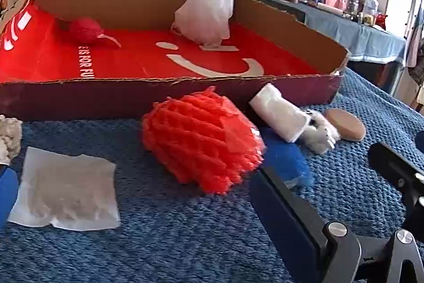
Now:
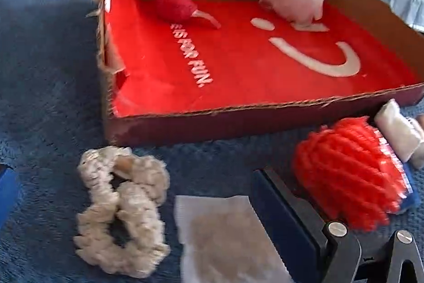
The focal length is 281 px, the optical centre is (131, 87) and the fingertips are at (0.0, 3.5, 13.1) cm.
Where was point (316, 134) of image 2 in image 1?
[161, 103]
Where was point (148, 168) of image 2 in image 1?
[8, 124]
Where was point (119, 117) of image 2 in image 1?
out of view
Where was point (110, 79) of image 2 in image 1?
out of view
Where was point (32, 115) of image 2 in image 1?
out of view
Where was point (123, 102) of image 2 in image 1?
out of view
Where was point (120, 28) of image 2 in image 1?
[27, 41]
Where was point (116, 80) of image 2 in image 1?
out of view
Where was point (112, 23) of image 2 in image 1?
[21, 37]
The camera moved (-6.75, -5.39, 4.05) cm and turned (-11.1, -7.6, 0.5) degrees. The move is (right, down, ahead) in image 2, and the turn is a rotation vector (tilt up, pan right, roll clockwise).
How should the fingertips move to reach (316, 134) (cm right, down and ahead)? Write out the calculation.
In image 1: (161, 103)
Lens distortion: too large to triangulate
Depth by eye ≈ 14.1 cm
Right of the camera ≈ 11.2 cm
Down from the camera ≈ 2.8 cm
Offset = (right, down, depth) − fingertips = (11.2, 2.8, 14.1) − (0.0, 3.5, 13.1) = (11.2, -0.7, 1.0) cm
Between the fingers? no
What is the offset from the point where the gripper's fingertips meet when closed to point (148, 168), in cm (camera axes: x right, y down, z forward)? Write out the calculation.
In image 1: (8, 124)
Lens distortion: large, but it mostly cancels out here
With the camera's turn undone = (8, 124) rotated by (11.1, 7.6, -0.5) degrees = (51, 70)
Disparity in y = 70 − 168 = -98 px
Pixels from centre = 70 − 87 = -17 px
Depth = (focal length × move down − pixels from centre × move ahead) / disparity = (281 × (-5.39) − (-17) × 4.05) / (-98) = (-1514.59 − (-68.85)) / (-98) = -1445.74 / (-98) = 14.8 cm
Right of the camera ≈ 0.9 cm
Down from the camera ≈ 4.4 cm
Offset = (right, down, depth) − fingertips = (0.9, 4.4, 14.8) − (0.0, 3.5, 13.1) = (0.9, 0.9, 1.7) cm
Between the fingers? maybe
